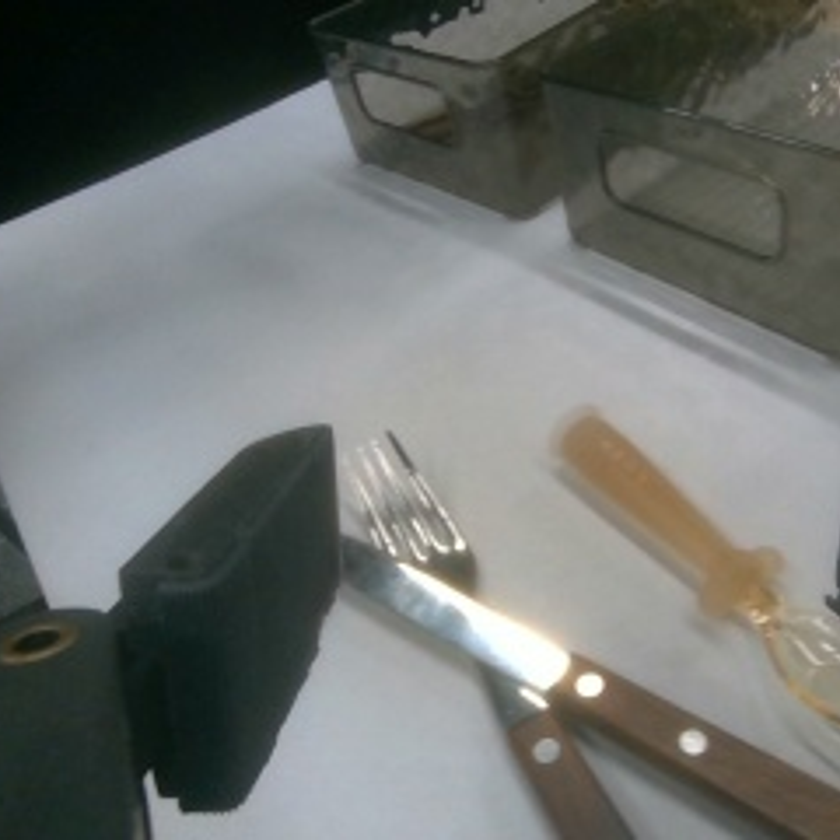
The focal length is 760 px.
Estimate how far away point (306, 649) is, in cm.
8.6
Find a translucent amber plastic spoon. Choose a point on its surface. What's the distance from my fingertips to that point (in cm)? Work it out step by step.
Where the fingertips would meet: pixel (580, 464), depth ≈ 11.2 cm
Translucent amber plastic spoon: pixel (838, 677), depth ≈ 18.8 cm
Forward = object depth - fingertip depth = 18.8 - 11.2 = 7.6 cm
Right of the fingertips ≈ 7.0 cm
Down from the fingertips ≈ 5.7 cm
Total distance = √(forward² + right² + down²) = √(7.6² + 7.0² + 5.7²) = 11.8 cm
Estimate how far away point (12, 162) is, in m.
1.11
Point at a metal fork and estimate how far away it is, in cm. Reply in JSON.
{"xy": [411, 523], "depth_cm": 24.9}
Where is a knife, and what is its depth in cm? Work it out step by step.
Pixel: (782, 796)
Edges: (607, 732), (633, 682)
Size in the image = √((633 - 607)² + (732 - 682)²) = 56 px
True size ≈ 1.3 cm
Depth = focal length × true size / size in the image = 760 × 1.3 / 56 = 17.6 cm
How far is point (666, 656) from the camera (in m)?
0.20
